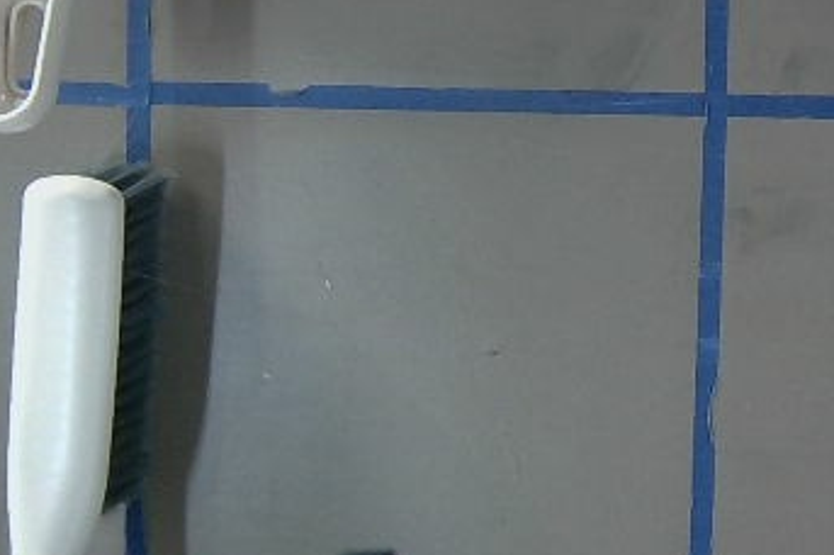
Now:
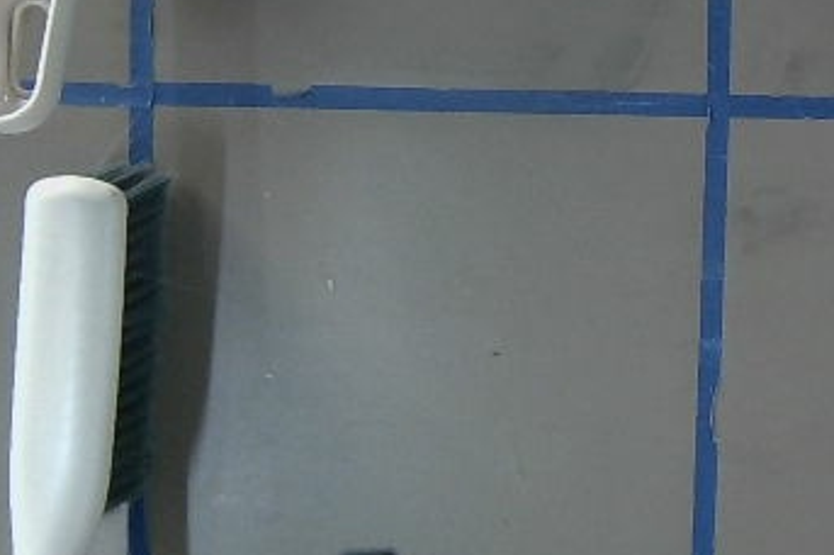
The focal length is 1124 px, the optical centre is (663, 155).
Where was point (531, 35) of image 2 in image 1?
[529, 34]
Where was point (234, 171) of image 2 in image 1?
[232, 171]
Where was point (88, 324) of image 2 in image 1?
[86, 324]
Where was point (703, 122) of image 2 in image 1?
[701, 122]
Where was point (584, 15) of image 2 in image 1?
[582, 15]
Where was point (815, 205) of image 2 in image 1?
[813, 204]
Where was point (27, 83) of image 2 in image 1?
[25, 83]
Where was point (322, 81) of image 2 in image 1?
[319, 80]
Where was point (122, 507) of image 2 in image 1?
[120, 507]
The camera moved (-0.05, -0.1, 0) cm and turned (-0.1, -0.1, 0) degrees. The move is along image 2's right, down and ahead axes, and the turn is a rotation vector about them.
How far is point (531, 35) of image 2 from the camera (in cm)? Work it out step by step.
In image 1: (529, 34)
Lens distortion: small
Corrected for the turn = (529, 34) rotated by (0.1, 0.1, 0) degrees = (531, 32)
Parallax in y = 32 - 35 = -3 px, too small to triangulate
Depth: about 47.7 cm
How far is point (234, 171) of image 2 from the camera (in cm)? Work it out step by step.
In image 1: (232, 171)
Lens distortion: small
Corrected for the turn = (232, 171) rotated by (0.1, 0.1, 0) degrees = (234, 169)
Parallax in y = 169 - 171 = -2 px, too small to triangulate
Depth: about 47.7 cm
